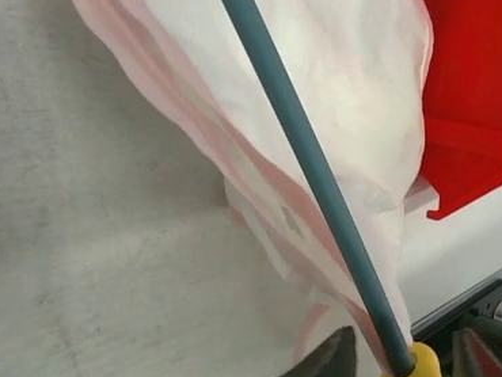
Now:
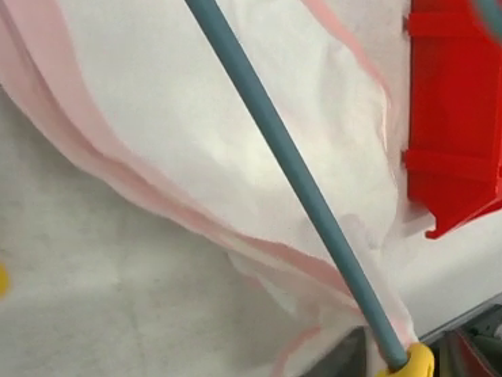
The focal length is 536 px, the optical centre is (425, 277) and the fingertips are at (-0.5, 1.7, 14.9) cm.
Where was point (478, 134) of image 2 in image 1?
[496, 102]
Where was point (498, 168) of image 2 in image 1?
out of view
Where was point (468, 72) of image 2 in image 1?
[490, 26]
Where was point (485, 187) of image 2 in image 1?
[499, 165]
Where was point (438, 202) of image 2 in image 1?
[444, 178]
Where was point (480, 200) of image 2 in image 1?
[493, 179]
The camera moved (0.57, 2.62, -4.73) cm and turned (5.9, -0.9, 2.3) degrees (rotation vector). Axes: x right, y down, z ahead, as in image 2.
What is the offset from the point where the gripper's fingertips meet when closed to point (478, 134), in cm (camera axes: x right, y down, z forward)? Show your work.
Same point in image 1: (496, 102)
Lens distortion: small
Corrected for the turn = (496, 102) rotated by (-5.9, 0.9, -2.3) degrees = (497, 158)
Parallax in y = 158 - 134 = 24 px
Pixels from centre = 158 - 277 = -119 px
Depth = (focal length * move down - pixels from centre * move ahead) / parallax = (536 * 2.62 - (-119) * (-4.73)) / 24 = (1404.32 - 562.87) / 24 = 841.45 / 24 = 35.1 cm
Right of the camera = (x - centre x) * depth / focal length = (478 - 425) * 35.1 / 536 = 3.5 cm
Down from the camera = (y - centre y) * depth / focal length = (134 - 277) * 35.1 / 536 = -9.4 cm
From the fingertips = (right, down, depth) - fingertips = (3.5, -9.4, 35.1) - (-0.5, 1.7, 14.9) = (4.0, -11.1, 20.2) cm
Between the fingers? no
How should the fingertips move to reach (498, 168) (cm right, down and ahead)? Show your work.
Same point in image 1: out of view, so can't triangulate
Depth ≈ 34.7 cm
Right of the camera = (x - centre x) * depth / focal length = (498 - 425) * 34.7 / 536 = 4.7 cm
Down from the camera = (y - centre y) * depth / focal length = (168 - 277) * 34.7 / 536 = -7.1 cm
From the fingertips = (right, down, depth) - fingertips = (4.7, -7.1, 34.7) - (-0.5, 1.7, 14.9) = (5.2, -8.8, 19.8) cm
Between the fingers? no
